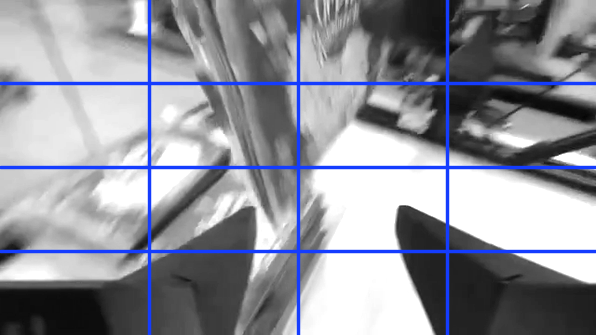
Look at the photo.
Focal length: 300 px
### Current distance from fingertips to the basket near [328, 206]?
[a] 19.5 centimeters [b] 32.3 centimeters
[a]

